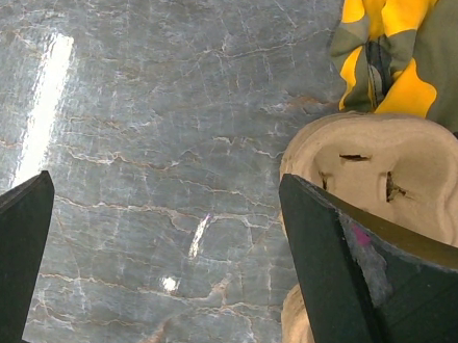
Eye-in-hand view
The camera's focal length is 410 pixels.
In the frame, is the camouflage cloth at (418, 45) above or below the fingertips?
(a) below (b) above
(b)
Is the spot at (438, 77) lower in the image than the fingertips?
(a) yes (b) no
(b)
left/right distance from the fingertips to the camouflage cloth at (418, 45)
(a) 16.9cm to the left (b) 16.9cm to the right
(b)
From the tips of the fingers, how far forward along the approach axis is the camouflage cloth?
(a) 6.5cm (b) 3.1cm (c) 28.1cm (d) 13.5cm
(d)
